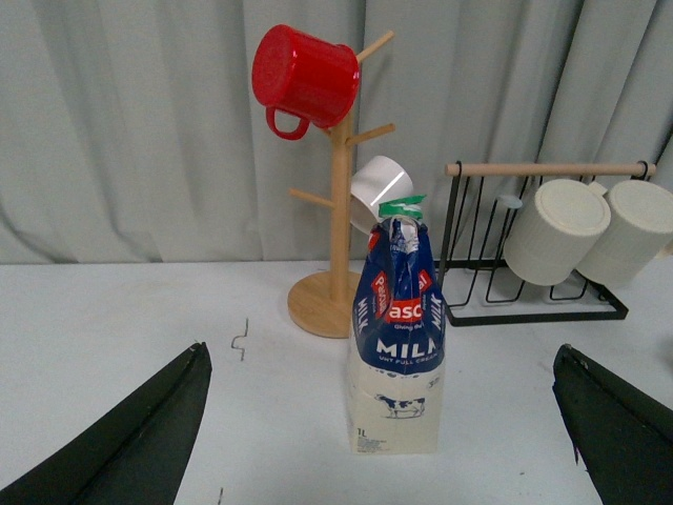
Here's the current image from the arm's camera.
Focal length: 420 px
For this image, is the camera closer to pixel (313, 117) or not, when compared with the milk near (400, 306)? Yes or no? No.
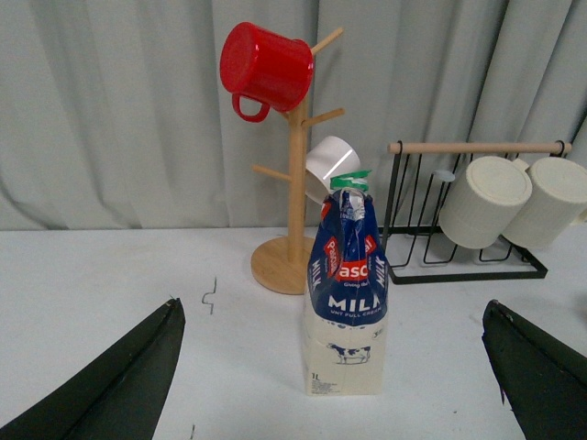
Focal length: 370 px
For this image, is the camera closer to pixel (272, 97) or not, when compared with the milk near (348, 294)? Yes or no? No.
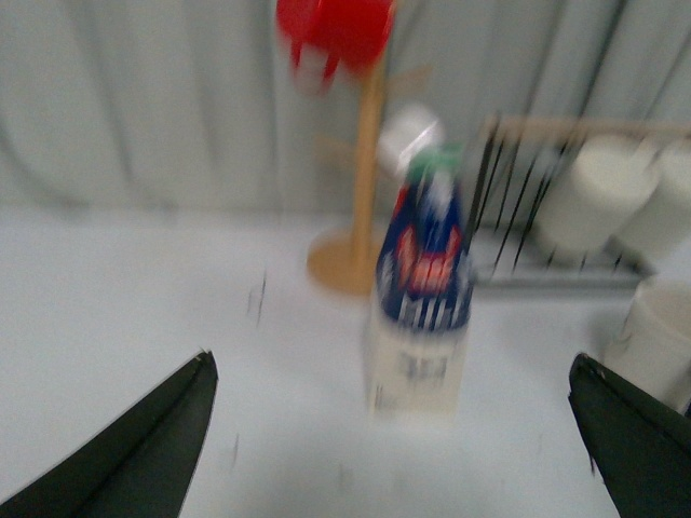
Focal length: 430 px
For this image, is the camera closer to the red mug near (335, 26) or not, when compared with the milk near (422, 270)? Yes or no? No.
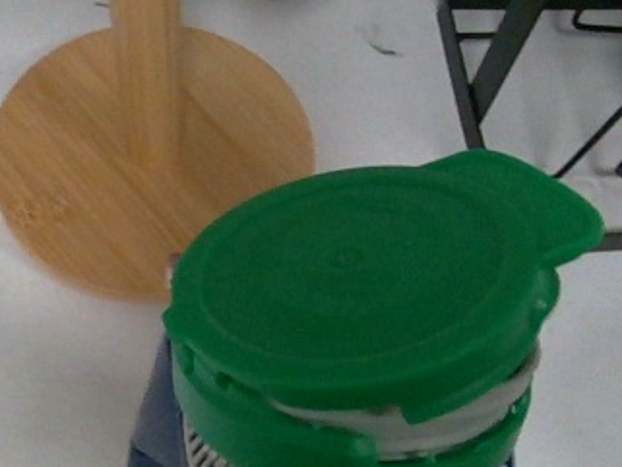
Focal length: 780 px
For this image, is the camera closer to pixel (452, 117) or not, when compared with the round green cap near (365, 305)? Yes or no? No.
